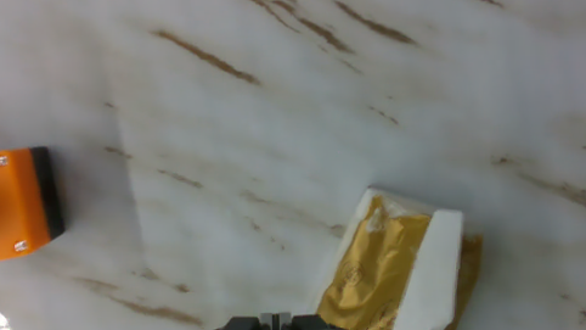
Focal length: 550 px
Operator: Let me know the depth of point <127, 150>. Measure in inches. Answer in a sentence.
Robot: Point <127, 150> appears at a camera distance of 17.0 in.
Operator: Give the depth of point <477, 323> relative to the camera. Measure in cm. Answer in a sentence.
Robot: Looking through the camera, point <477, 323> is about 45.3 cm away.
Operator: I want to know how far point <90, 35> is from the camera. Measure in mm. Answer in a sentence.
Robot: The depth of point <90, 35> is 422 mm.
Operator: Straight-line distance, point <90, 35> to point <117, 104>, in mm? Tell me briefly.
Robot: Straight-line distance, point <90, 35> to point <117, 104>: 55 mm.
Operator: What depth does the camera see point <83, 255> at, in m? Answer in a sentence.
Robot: The estimated depth of point <83, 255> from the camera is 0.436 m.
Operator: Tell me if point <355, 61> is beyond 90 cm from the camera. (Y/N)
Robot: N
